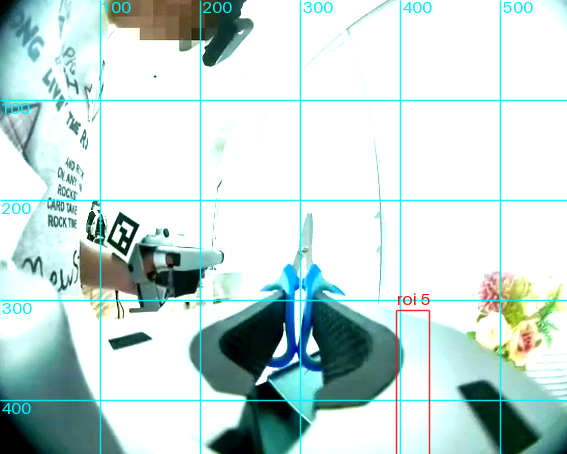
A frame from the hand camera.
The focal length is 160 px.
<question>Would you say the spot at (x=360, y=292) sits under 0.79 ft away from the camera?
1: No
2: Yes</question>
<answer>1</answer>
